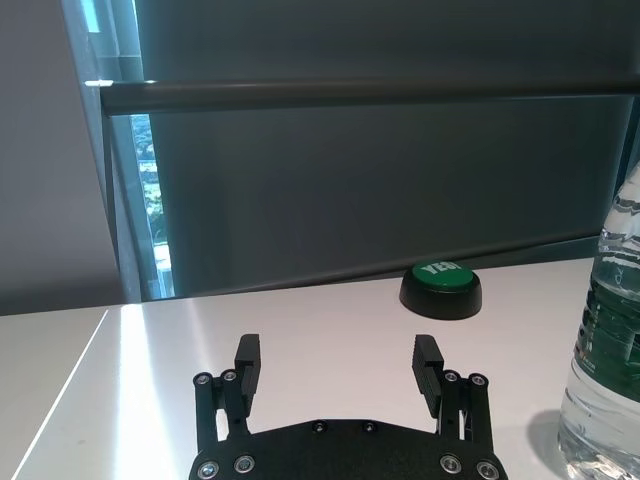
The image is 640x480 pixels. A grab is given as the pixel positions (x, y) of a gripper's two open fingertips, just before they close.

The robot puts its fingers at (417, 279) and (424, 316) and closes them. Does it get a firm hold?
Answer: Yes

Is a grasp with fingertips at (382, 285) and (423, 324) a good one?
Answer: No

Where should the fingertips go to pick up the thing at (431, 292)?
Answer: [[397, 296], [482, 299]]

